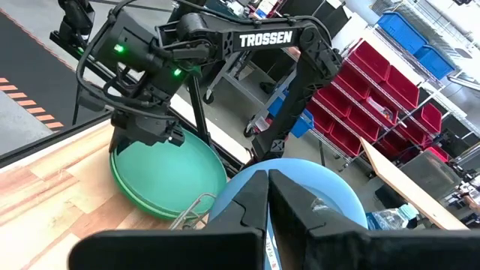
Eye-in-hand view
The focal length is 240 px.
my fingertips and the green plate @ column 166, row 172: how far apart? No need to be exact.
Approximately 18 in

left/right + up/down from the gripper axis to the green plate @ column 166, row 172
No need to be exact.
7 in to the left and 8 in down

